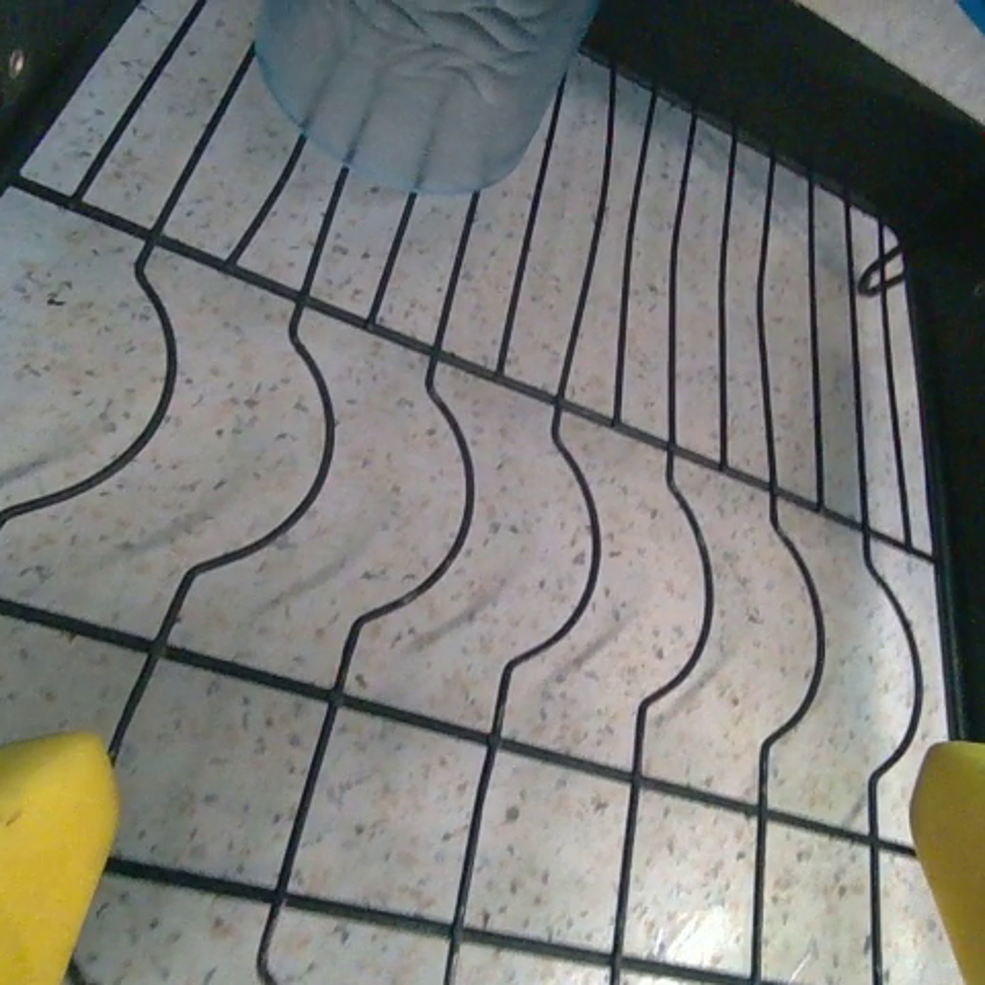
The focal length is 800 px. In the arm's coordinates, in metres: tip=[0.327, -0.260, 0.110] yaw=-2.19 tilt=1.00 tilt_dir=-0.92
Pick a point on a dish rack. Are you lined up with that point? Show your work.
Dish rack: at (733, 124)
Where the gripper would land if lowered straight down: (326, 830)
Offset right in the picture ≈ 0.141 m
Offset up in the picture ≈ 0.278 m
Picture right, in the arm's axes = (cos(yaw), sin(yaw)) = (cos(-2.19), sin(-2.19)) = (-0.580, -0.814)
Picture up, in the arm's axes = (-sin(yaw), cos(yaw)) = (0.814, -0.580)
Move = offset right × picture right + offset up × picture up = 0.141 × (-0.580, -0.814) + 0.278 × (0.814, -0.580) = (0.145, -0.276) m
New position = tip + move = (0.327, -0.260) + (0.145, -0.276) = (0.472, -0.536) m
Length of the move = √(0.145² + (-0.276)²) = 0.312 m
Lined up (within 0.02 m)? 0.312 ≥ 0.02, so no
